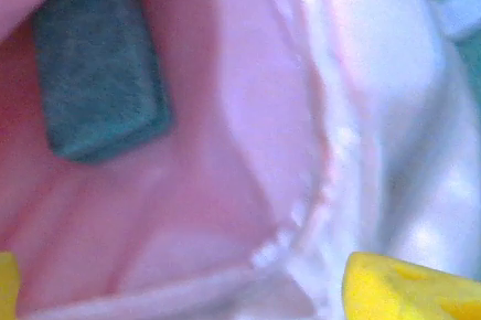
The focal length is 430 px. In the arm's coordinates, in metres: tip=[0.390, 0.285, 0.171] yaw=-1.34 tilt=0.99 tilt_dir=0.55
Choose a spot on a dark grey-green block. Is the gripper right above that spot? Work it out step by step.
Dark grey-green block: at (94, 71)
Where the gripper would land: (284, 297)
Gap right in the image: about -0.091 m
Gap up in the image: about 0.119 m
Image right, in the arm's axes = (cos(yaw), sin(yaw)) = (cos(-1.34), sin(-1.34)) = (0.229, -0.973)
Image up, in the arm's axes = (-sin(yaw), cos(yaw)) = (0.973, 0.229)
Move = gap right * image right + gap up * image up = -0.091 * (0.229, -0.973) + 0.119 * (0.973, 0.229) = (0.095, 0.116) m
Goal = tip + move = (0.390, 0.285) + (0.095, 0.116) = (0.485, 0.401) m
Length of the move = sqrt(0.095^2 + 0.116^2) = 0.150 m
Lined up (within 0.02 m)? 0.150 >= 0.02, so no
